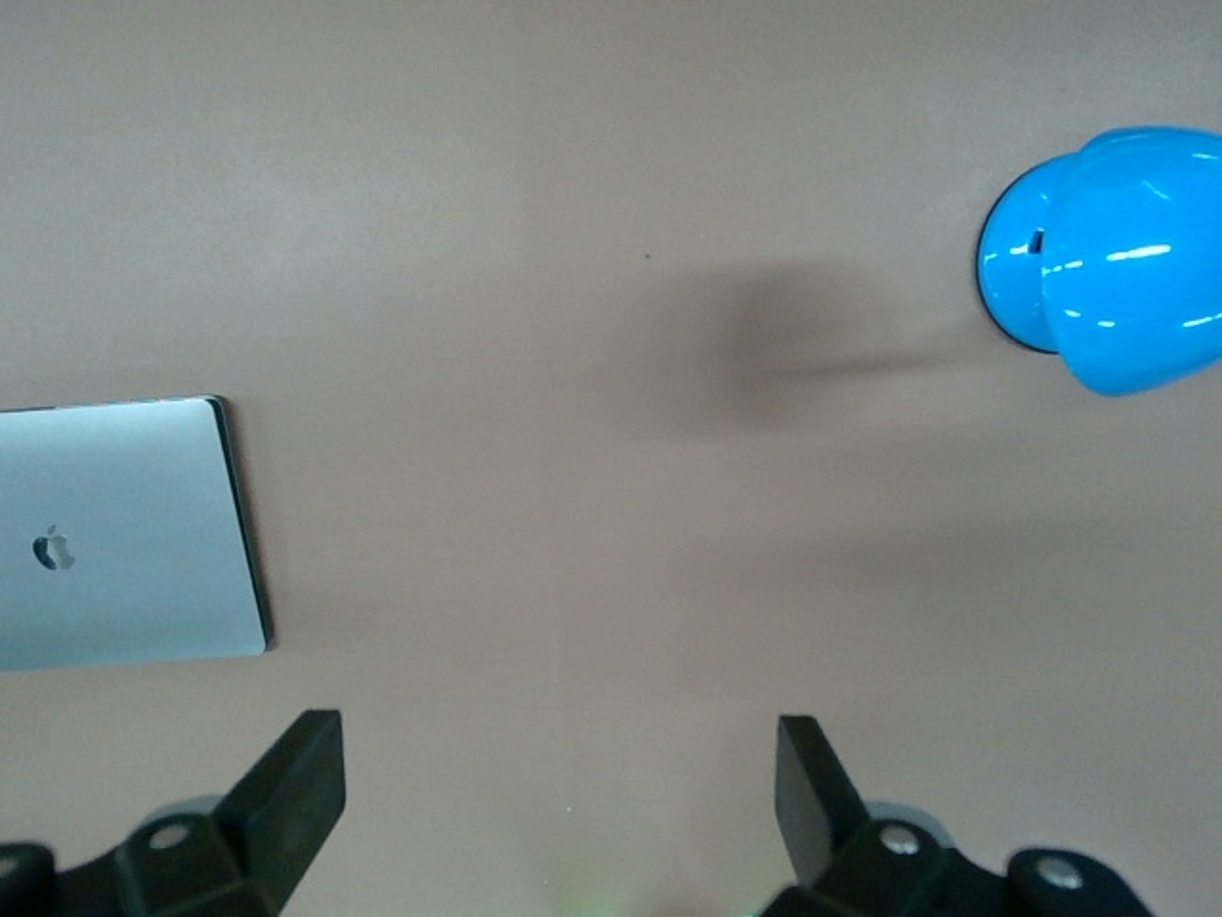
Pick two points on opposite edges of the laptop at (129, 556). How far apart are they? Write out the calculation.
Actual span ≈ 21.1 cm
Opposite edges: (119, 403), (136, 661)
Span in pixels = √((136 − 119)² + (661 − 403)²) = 259 px
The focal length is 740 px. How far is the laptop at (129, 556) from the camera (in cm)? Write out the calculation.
Depth = focal length × actual span / span in pixels = 740 × 21.1 / 259 = 60.3 cm
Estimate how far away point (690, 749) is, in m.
0.626
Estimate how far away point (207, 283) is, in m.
0.544
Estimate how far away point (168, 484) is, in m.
0.566
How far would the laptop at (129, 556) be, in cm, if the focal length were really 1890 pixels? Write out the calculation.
Depth = focal length × actual span / span in pixels = 1890 × 21.1 / 259 = 154.0 cm
